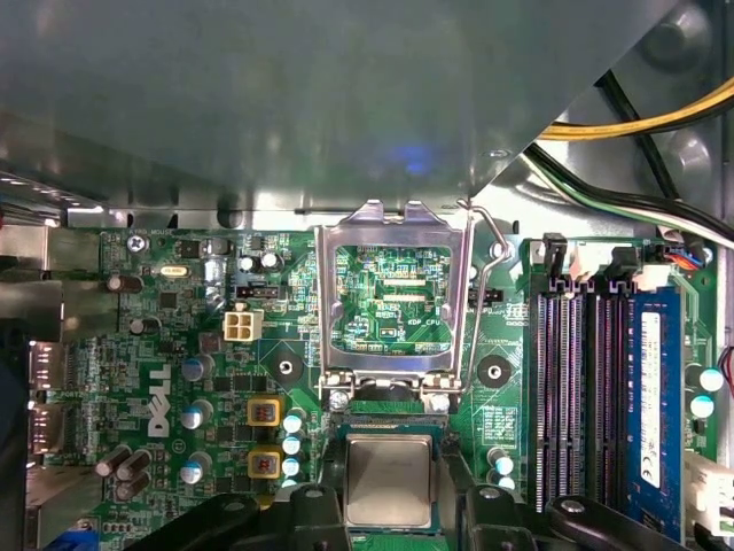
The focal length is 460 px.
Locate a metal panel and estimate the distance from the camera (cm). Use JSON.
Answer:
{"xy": [287, 92], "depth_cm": 7.0}

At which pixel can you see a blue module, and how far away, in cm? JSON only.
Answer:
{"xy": [654, 403], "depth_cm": 14.0}

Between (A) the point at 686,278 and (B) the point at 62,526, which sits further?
(A) the point at 686,278

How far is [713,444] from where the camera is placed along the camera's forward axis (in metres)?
0.163

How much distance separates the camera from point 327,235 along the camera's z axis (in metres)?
0.141

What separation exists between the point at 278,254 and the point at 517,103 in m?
0.110

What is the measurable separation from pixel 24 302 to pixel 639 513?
0.205m

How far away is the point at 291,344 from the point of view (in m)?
0.164

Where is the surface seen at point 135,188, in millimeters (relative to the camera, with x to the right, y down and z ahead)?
(-71, -29, 139)

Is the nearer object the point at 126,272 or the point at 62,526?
the point at 62,526

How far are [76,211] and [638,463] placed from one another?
0.220m

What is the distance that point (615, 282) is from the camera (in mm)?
149

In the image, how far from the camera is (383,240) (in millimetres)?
141

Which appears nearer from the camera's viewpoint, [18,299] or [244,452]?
[18,299]

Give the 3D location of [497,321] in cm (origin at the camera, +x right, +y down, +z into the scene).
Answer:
(4.7, 1.4, 16.3)

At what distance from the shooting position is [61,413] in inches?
6.39

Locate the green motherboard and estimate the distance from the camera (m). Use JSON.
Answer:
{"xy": [173, 343], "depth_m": 0.165}

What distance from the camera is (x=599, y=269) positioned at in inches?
6.04

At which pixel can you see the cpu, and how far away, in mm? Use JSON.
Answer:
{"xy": [390, 480], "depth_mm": 155}

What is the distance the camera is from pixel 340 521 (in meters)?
0.096
